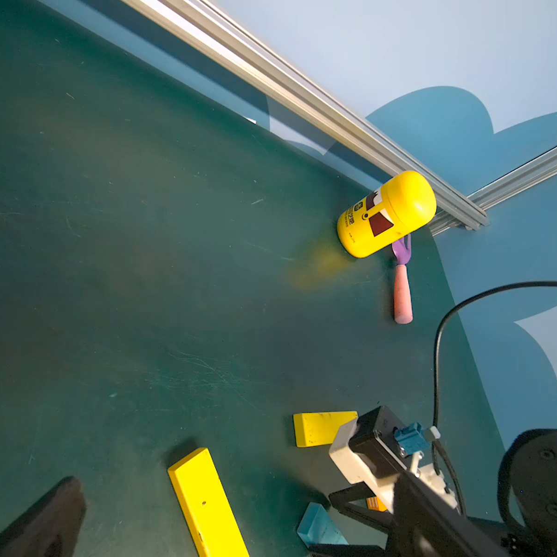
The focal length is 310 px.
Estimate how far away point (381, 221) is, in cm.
39.8
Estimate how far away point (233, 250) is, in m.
0.323
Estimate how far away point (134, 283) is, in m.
0.251
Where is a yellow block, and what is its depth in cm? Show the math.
Location: (211, 521)
Edge pixels: (185, 517), (227, 501)
Span in the image = √((227 - 185)² + (517 - 501)²) = 45 px
True span ≈ 3.1 cm
Distance from the camera = focal length × true span / span in the image = 310 × 3.1 / 45 = 21.4 cm
